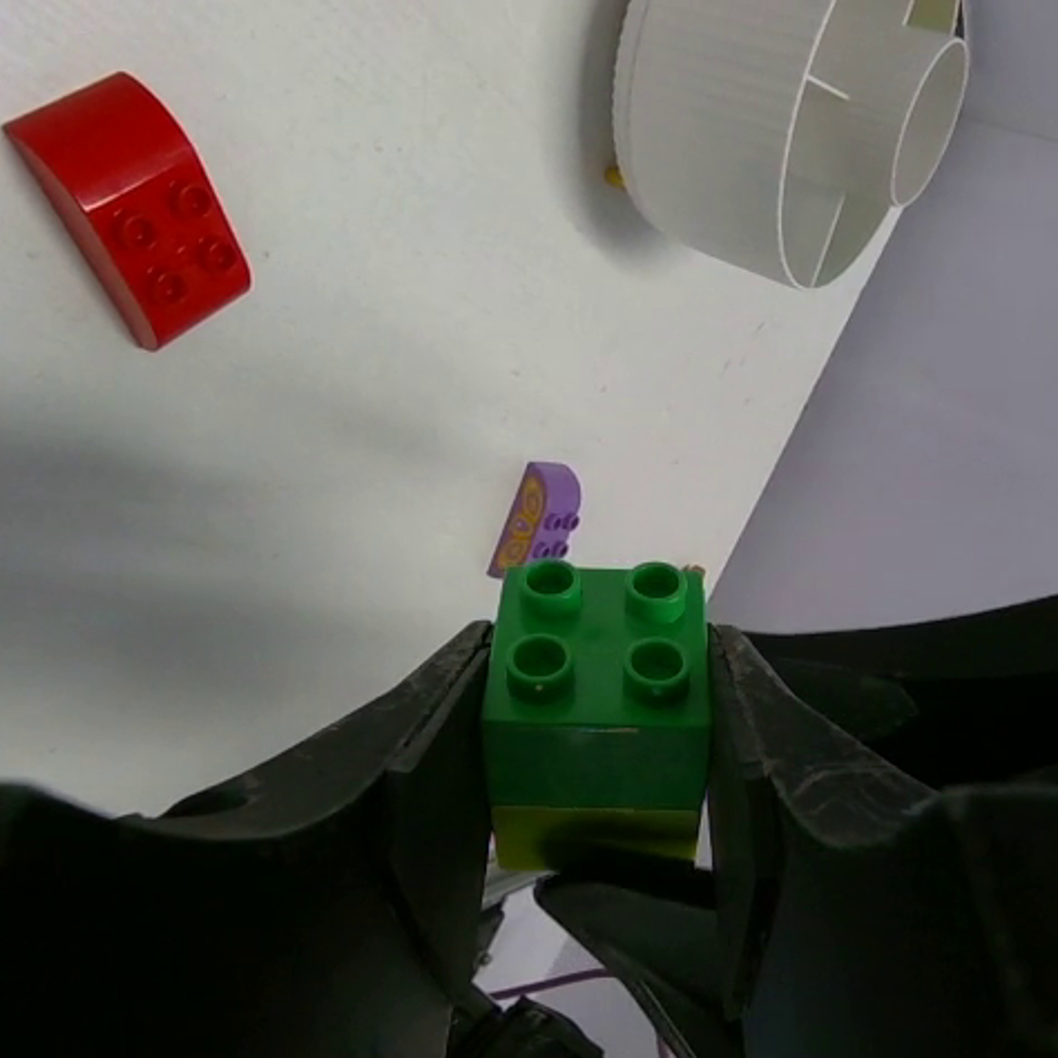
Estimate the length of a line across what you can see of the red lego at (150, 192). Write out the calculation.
True size ≈ 3.5 cm
Edges: (76, 240), (200, 161)
Size in the image = √((200 − 76)² + (240 − 161)²) = 147 px
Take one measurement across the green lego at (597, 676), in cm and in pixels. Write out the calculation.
True size ≈ 4.1 cm
Edges: (597, 570), (597, 842)
Size in the image = 842 − 570 = 272 px
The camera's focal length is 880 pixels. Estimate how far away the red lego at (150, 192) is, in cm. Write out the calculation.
Depth = focal length × true size ÷ size in the image = 880 × 3.5 ÷ 147 = 21.0 cm
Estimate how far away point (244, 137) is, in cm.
24.2
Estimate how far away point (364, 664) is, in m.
0.398
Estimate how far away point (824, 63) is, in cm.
32.4
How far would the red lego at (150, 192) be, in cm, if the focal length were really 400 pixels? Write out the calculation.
Depth = focal length × true size ÷ size in the image = 400 × 3.5 ÷ 147 = 9.5 cm
